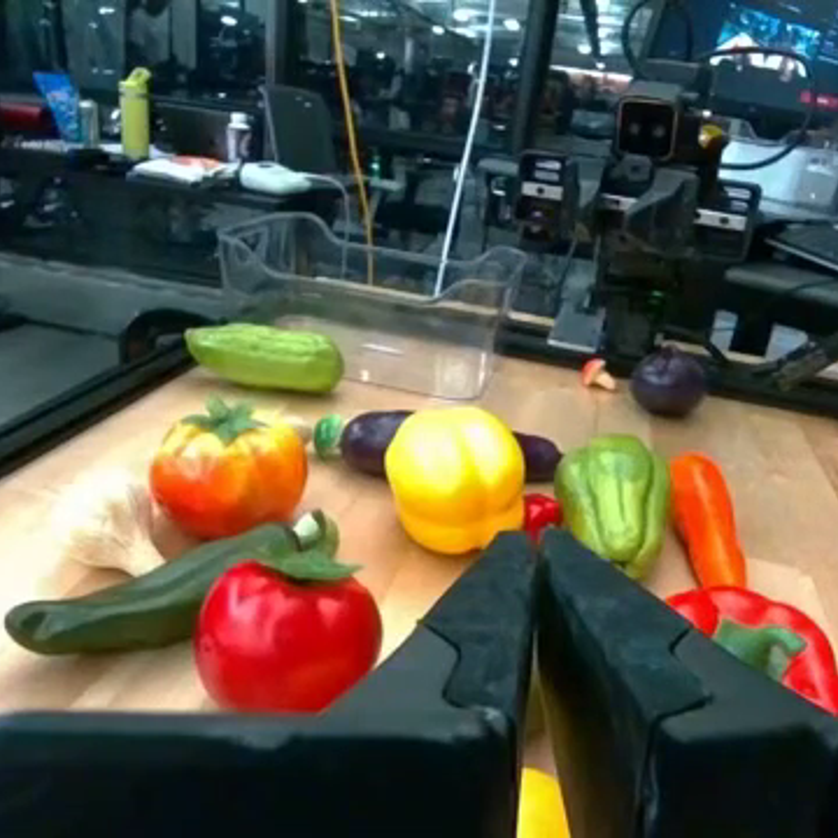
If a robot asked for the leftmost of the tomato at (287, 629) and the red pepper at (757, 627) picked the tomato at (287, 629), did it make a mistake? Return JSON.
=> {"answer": "no"}
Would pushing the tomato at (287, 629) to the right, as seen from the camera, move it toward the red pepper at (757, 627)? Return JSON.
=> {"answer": "yes"}
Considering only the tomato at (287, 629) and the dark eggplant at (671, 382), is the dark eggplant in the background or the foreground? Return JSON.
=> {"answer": "the background"}
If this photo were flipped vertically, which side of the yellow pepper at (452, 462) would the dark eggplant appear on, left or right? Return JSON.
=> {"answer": "right"}
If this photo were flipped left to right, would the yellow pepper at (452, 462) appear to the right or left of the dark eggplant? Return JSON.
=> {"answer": "right"}
